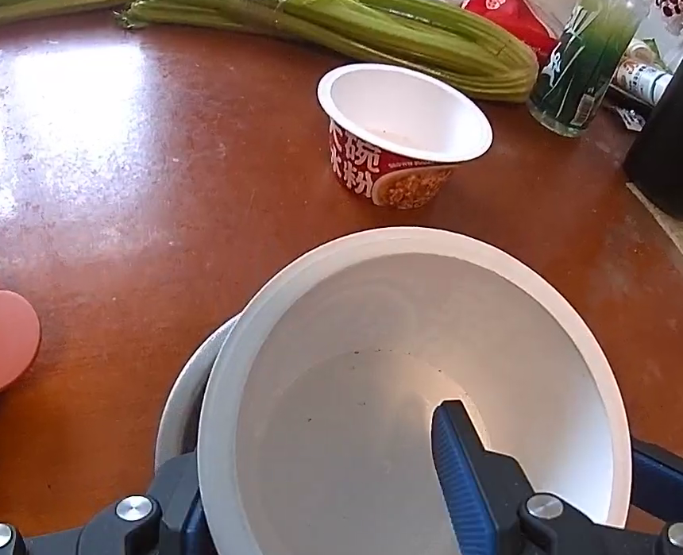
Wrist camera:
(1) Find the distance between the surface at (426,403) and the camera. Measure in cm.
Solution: 15.0
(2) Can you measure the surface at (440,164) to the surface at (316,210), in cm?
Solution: 7.7
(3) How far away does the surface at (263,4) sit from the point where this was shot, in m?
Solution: 0.393
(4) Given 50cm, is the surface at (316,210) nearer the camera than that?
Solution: yes
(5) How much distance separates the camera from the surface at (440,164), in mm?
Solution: 255
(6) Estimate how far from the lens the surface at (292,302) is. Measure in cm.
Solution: 10.4
